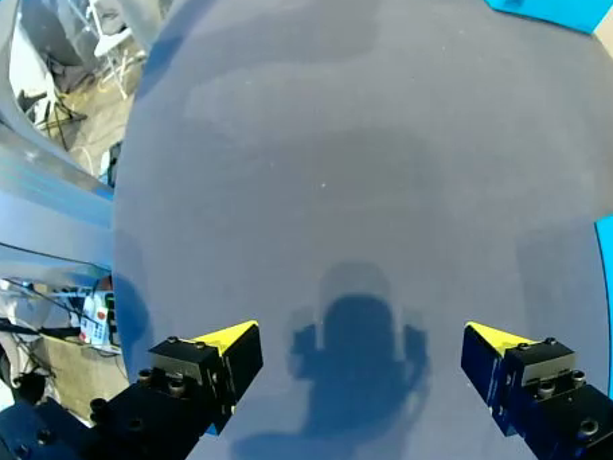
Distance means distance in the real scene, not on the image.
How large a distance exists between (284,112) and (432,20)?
0.28 metres

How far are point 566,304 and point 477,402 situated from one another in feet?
0.51

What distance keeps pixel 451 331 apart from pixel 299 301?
154mm

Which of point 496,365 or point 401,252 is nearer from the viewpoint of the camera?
point 496,365

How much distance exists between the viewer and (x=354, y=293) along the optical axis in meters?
0.26

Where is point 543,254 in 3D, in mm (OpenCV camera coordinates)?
(258, 30, 230)

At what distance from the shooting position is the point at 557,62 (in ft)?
0.88

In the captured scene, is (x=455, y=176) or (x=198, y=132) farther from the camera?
(x=198, y=132)

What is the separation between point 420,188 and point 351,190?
0.235ft

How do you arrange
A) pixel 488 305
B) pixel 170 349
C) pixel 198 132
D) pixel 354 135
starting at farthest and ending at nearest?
1. pixel 198 132
2. pixel 354 135
3. pixel 488 305
4. pixel 170 349

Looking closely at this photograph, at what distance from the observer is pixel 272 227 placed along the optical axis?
29.2 centimetres

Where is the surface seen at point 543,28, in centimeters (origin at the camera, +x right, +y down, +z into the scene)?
(41.8, -38.9, 28.3)

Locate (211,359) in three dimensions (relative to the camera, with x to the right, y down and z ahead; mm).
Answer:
(-31, 40, 78)

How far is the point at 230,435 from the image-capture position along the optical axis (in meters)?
0.26

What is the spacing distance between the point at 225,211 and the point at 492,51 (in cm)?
43.3

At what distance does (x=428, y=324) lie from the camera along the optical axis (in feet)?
0.80

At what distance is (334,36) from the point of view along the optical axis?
13.17 inches

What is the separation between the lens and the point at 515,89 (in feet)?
0.90

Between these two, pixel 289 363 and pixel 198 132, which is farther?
pixel 198 132

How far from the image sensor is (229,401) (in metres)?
0.09

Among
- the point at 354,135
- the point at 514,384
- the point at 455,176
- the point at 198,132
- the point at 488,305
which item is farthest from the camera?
the point at 198,132

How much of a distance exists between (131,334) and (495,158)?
0.50 m

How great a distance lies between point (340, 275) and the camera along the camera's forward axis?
0.886ft
